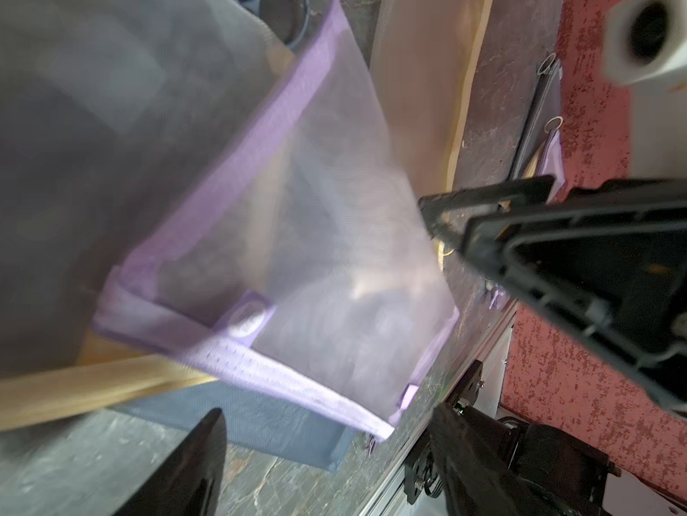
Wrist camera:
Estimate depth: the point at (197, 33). Around 3.5 inches
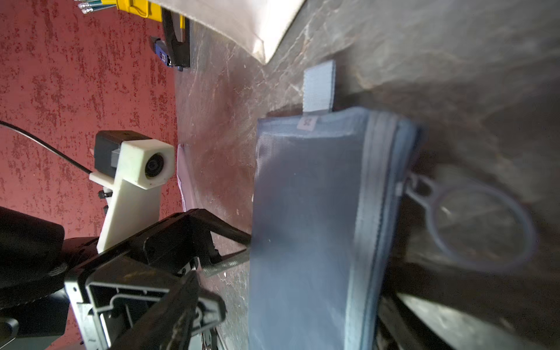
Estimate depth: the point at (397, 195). Around 3.0 inches
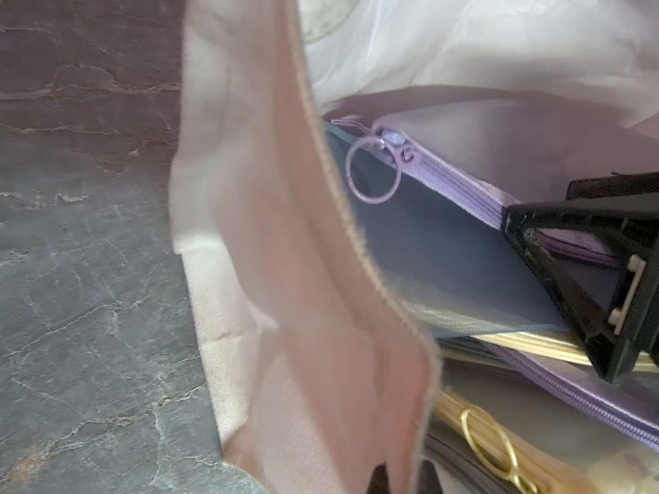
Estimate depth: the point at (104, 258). Around 10.5 inches
